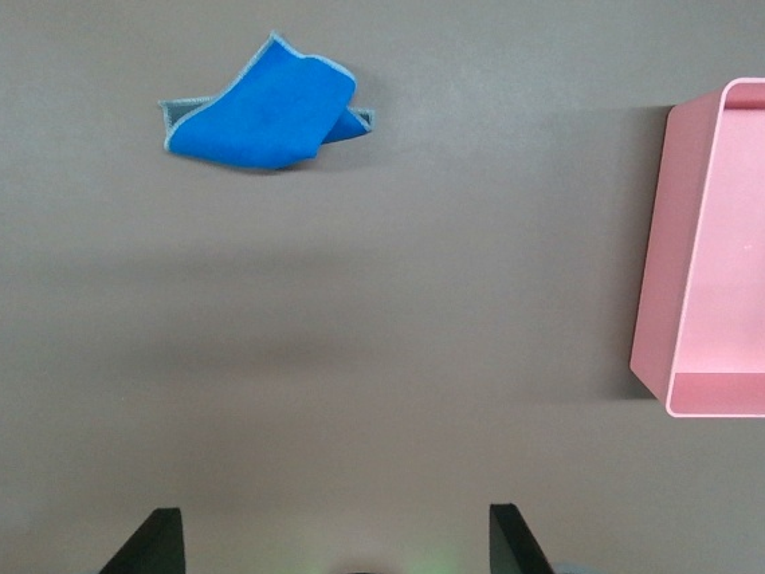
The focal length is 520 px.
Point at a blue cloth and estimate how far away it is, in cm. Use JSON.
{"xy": [270, 121], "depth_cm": 50.7}
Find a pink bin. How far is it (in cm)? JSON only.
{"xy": [717, 325], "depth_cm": 60.4}
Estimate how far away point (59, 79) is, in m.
0.536
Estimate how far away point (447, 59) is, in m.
0.530
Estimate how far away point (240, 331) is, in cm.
61.3
